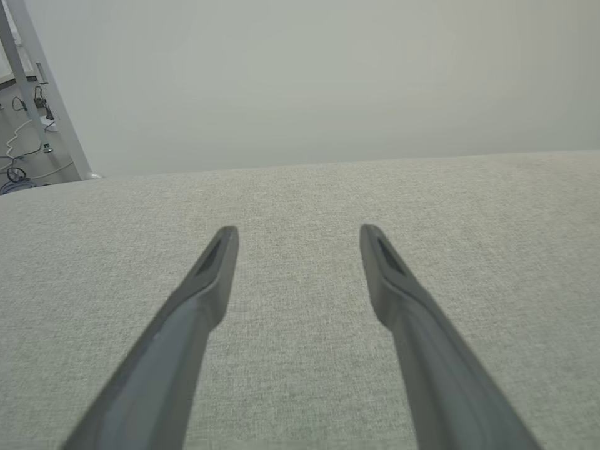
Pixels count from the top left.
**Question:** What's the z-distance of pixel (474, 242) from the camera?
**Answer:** 24.8 centimetres.

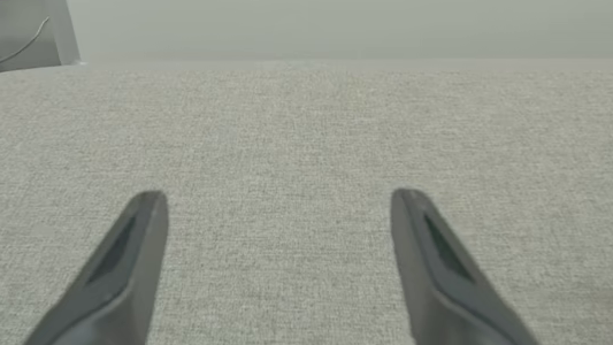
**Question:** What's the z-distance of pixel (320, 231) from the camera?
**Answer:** 27.7 centimetres.

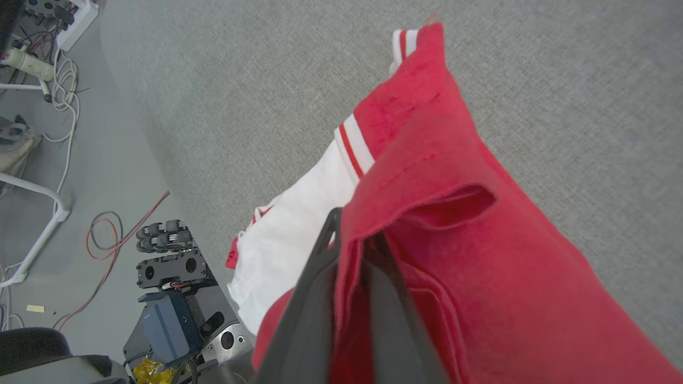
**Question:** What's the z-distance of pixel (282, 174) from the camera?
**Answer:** 18.2 centimetres.

